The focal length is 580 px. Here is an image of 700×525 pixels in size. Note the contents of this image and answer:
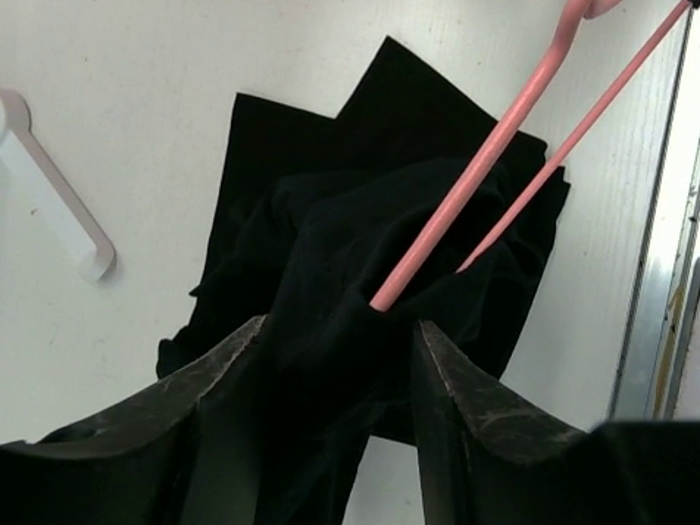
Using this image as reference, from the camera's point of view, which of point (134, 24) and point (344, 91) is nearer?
point (344, 91)

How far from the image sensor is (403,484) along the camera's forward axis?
46.8cm

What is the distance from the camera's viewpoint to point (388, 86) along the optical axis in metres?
0.446

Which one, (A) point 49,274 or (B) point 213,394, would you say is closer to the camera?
(B) point 213,394

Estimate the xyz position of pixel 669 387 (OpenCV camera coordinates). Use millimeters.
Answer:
(230, 90, 406)

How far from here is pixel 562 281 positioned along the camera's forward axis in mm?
421

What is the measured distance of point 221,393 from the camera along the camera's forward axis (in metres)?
0.102

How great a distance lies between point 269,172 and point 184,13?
0.518ft

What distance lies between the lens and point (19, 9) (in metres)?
0.544

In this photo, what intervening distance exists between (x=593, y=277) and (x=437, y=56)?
20.1 cm

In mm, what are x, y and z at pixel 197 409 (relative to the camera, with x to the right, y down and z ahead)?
(-24, 23, 90)

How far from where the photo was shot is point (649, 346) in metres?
0.409

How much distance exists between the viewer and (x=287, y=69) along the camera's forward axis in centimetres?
47.2

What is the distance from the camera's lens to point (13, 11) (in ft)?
1.790

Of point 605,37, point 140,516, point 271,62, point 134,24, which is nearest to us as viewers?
point 140,516

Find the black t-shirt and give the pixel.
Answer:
(300, 247)

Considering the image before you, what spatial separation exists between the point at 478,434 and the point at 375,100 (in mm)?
404

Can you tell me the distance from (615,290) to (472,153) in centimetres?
14.3
